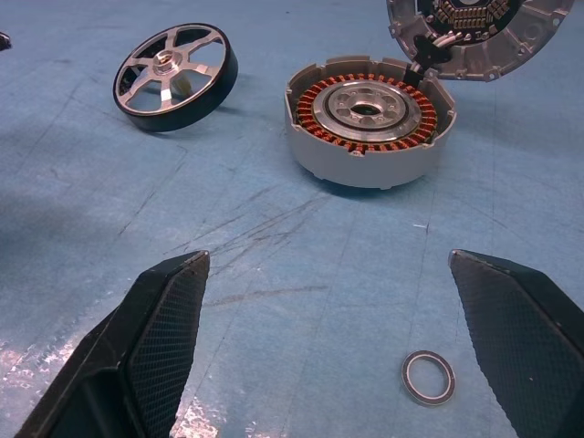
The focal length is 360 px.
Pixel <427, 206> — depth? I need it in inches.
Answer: Around 8.3 inches.
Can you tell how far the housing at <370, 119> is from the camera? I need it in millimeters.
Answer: Roughly 215 millimeters.
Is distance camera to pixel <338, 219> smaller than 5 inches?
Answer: no
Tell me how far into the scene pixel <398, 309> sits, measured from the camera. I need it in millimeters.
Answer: Somewhere near 170 millimeters.
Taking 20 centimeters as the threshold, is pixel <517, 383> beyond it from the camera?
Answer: no
